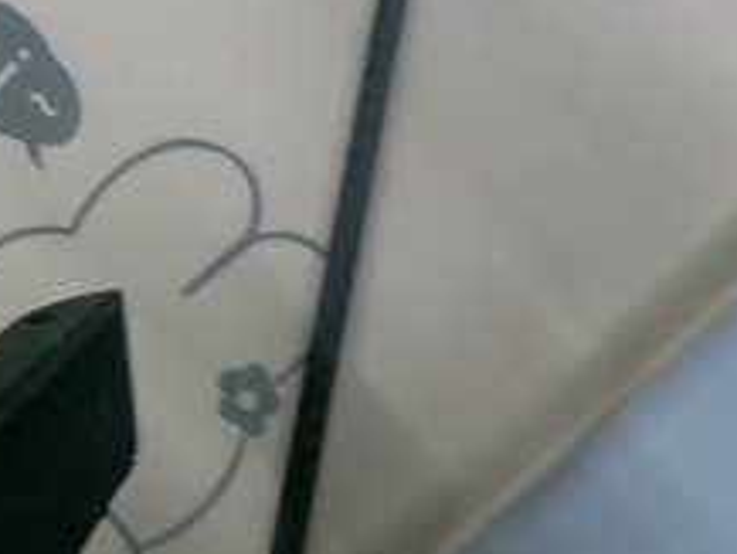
- the point at (198,433) z-depth: 13.3 centimeters
- nearest pick (the point at (117,440), the point at (1,130)): the point at (117,440)
- estimated 3D distance, the point at (246,409) to the point at (320,552): 2.9 centimeters
- the point at (348,344) z distance from camera: 13.3 centimeters
- the point at (708,222) camera distance: 13.3 centimeters
- the point at (246,409) camera range: 13.3 centimeters
- sensor-to-point at (320,552) distance: 13.2 centimeters
- direct distance the point at (708,222)–the point at (348,344): 7.0 centimeters
